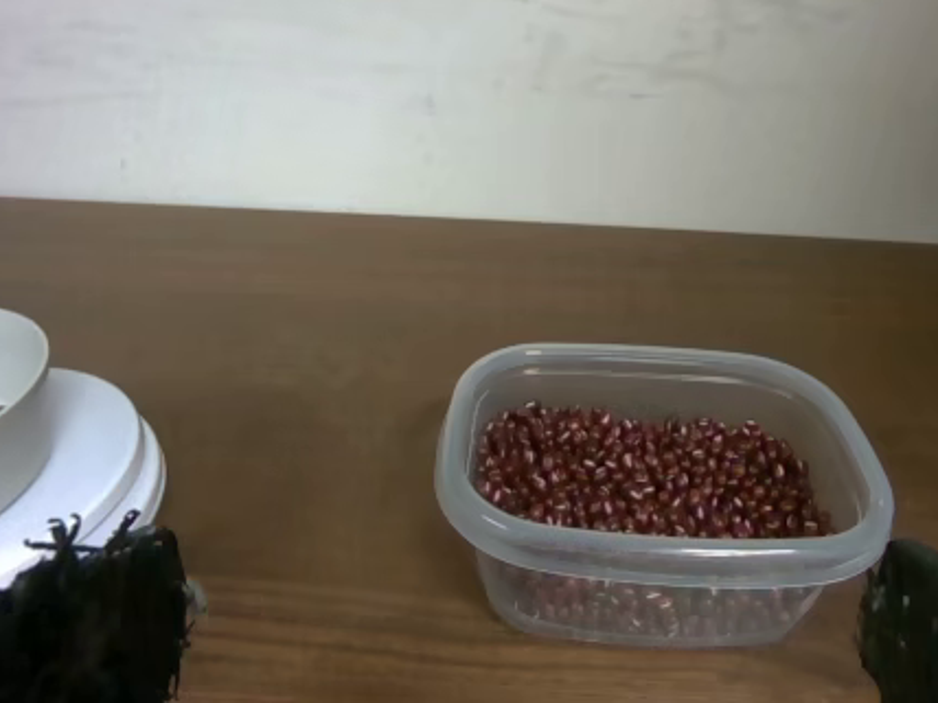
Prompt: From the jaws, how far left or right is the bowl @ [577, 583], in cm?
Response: 1.4cm right

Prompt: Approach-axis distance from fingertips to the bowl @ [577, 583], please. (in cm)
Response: 10.8cm

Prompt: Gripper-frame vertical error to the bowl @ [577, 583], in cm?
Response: 11.3cm down

